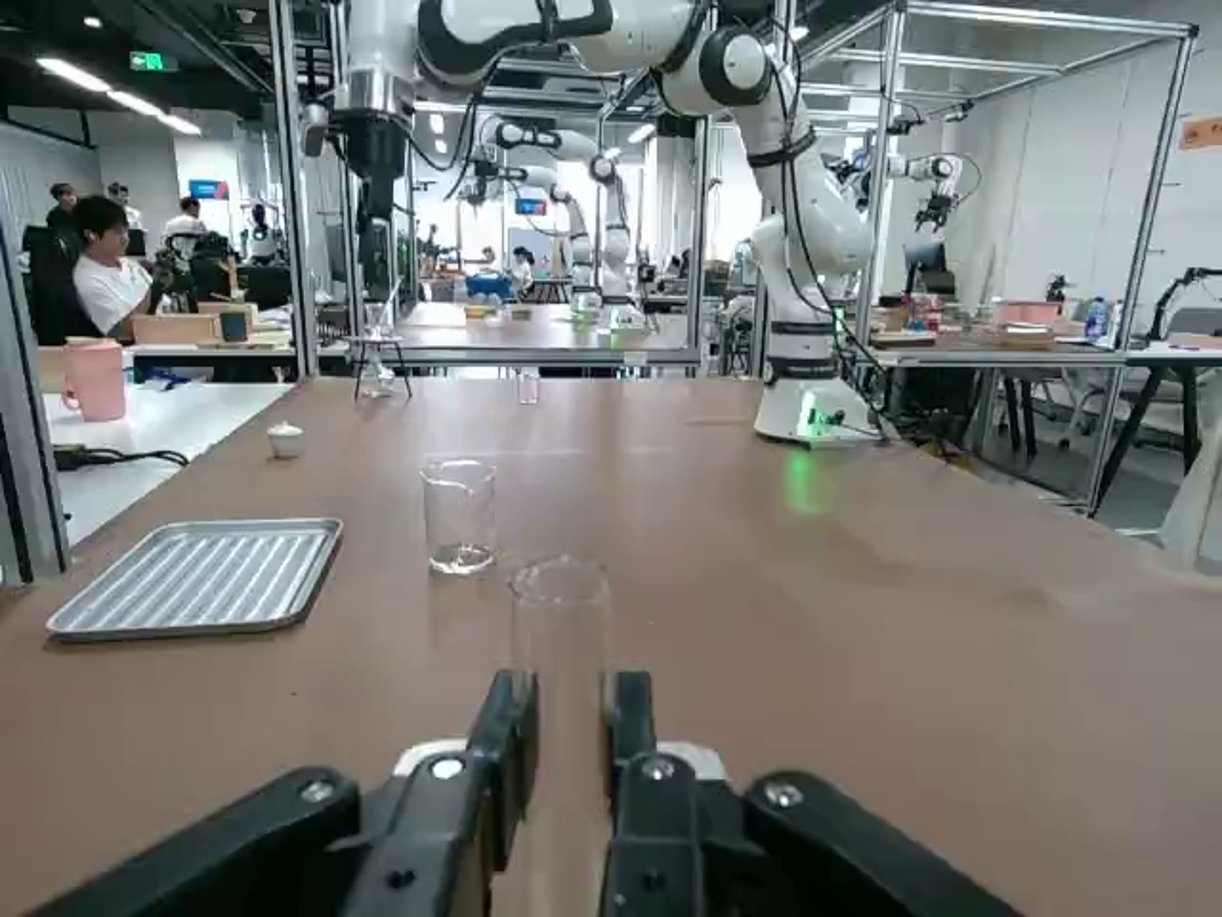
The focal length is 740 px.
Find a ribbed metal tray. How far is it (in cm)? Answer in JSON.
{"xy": [235, 574], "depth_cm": 71.7}
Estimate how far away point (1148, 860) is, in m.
0.399
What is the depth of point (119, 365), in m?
1.420
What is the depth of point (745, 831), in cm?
10.2
